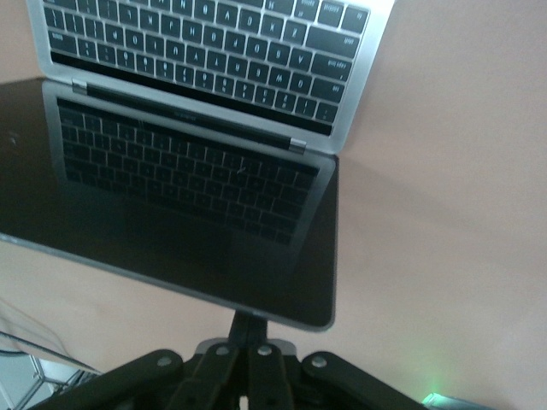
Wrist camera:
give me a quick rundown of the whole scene An open laptop lies on a pale, pinkish-beige surface, with its keys mirrored in the dark glossy screen. A black gripper reaches in from the bottom edge, right up to the edge of the screen. There's a green glow at the lower right and some cables and metal framework at the lower left.
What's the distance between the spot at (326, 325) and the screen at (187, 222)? About 0.088 m
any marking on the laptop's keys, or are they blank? Light-coloured letters and symbols
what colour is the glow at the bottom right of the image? Green
